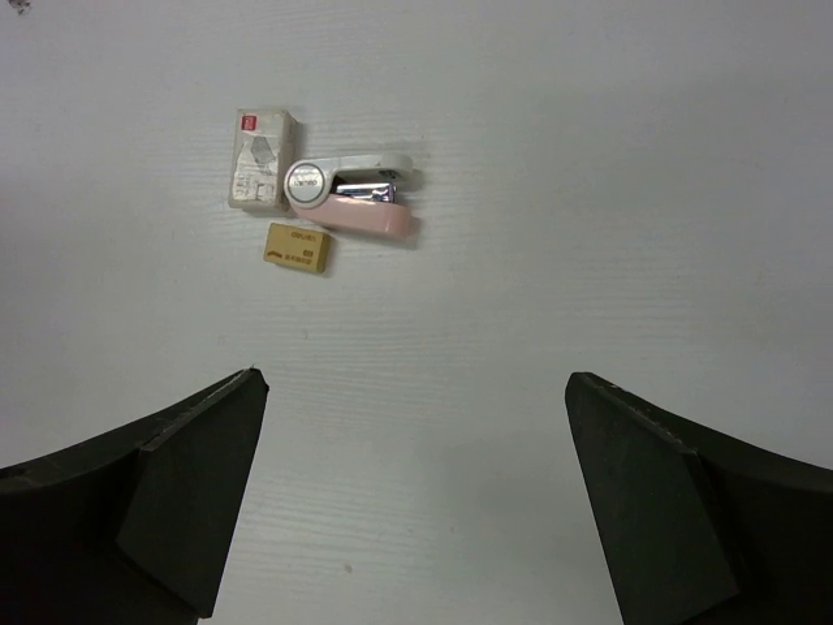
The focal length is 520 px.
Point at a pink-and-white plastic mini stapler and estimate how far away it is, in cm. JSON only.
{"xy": [340, 192], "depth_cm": 26.4}
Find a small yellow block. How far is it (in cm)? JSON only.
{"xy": [296, 248], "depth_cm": 27.8}
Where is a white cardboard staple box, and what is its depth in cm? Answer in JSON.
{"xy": [264, 136], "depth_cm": 28.0}
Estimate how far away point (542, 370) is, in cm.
26.0
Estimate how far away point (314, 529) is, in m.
0.284
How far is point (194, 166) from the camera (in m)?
0.306
